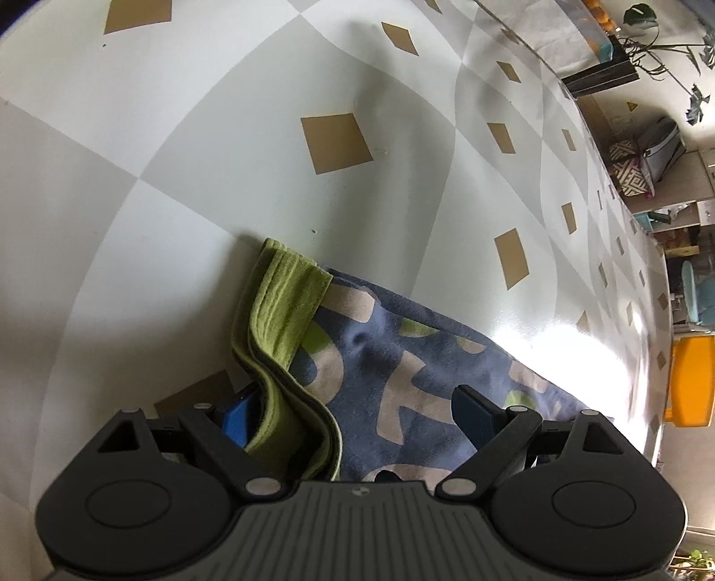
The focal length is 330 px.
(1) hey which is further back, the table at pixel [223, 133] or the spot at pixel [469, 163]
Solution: The spot at pixel [469, 163].
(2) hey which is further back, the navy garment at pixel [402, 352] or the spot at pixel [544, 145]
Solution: The spot at pixel [544, 145].
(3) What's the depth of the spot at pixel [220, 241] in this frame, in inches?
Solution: 6.1 inches.
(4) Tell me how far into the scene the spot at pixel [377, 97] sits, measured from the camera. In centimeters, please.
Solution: 21.8 centimeters.
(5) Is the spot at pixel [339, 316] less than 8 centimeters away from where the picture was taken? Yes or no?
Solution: No.
